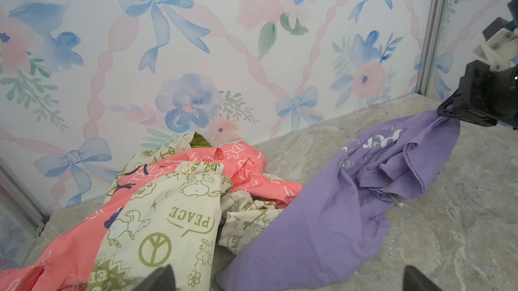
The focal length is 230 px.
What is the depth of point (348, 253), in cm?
35.6
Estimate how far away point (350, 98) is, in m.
0.79
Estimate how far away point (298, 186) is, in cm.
39.3
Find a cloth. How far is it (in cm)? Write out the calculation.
Location: (329, 231)
Opposite edges: (312, 179), (379, 245)
Span in the image = sqrt((379 - 312)^2 + (245 - 179)^2) = 94 px
True span: about 15.0 cm
Depth = focal length * true span / span in the image = 230 * 15.0 / 94 = 36.7 cm
